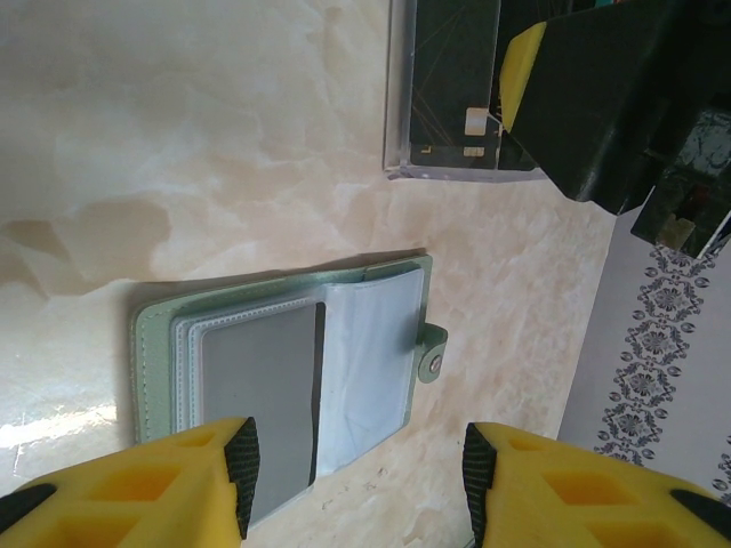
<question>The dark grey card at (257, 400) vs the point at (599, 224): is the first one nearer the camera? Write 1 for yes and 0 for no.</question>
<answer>1</answer>
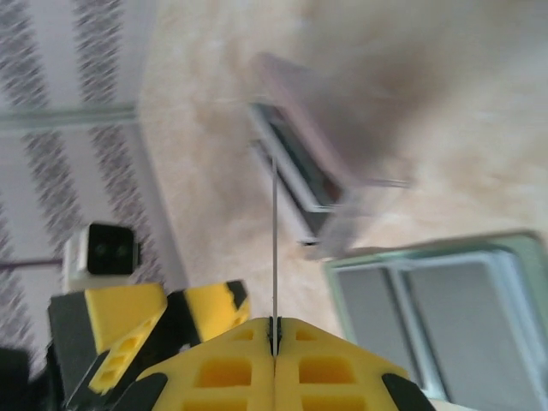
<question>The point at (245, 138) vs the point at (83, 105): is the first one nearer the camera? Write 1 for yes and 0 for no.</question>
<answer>1</answer>
